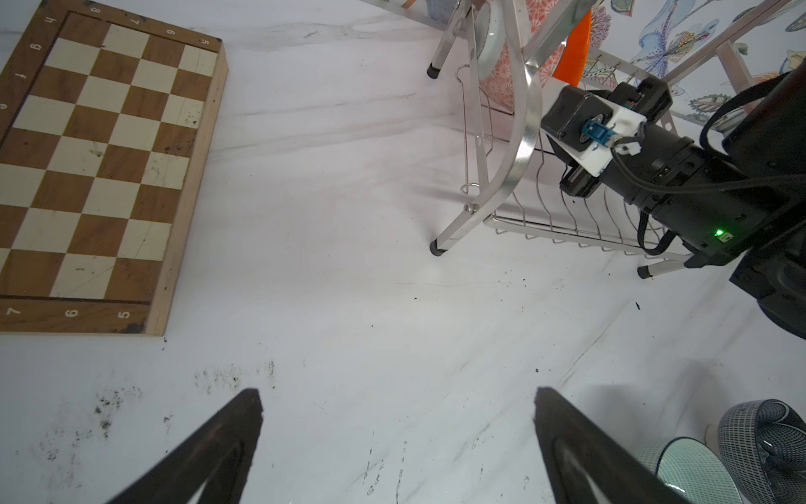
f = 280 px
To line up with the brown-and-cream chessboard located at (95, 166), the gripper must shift left.
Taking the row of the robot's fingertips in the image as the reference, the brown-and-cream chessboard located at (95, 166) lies above it.
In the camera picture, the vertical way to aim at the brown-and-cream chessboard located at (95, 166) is up.
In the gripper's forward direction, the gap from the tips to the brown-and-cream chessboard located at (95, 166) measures 135 mm.
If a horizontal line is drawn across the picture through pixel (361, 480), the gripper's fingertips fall above it.
